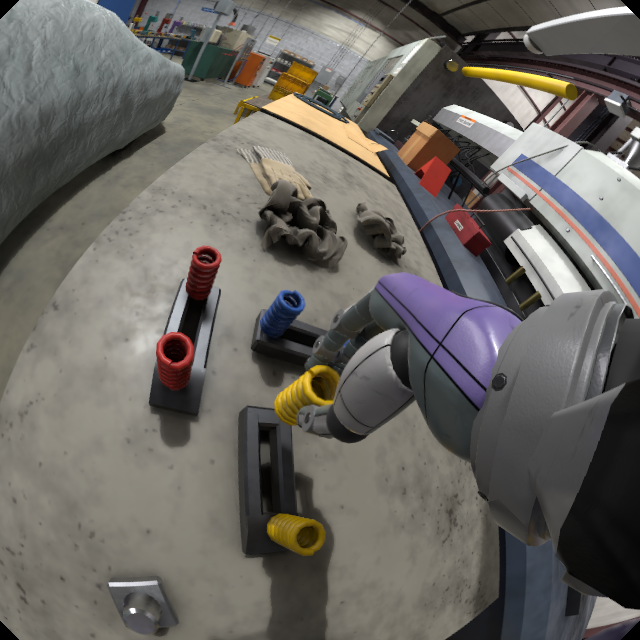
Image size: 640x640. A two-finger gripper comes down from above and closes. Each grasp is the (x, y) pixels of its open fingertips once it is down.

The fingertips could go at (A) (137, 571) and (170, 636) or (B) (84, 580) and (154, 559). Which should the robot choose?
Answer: A

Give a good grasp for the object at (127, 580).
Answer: [[106, 612], [176, 590]]

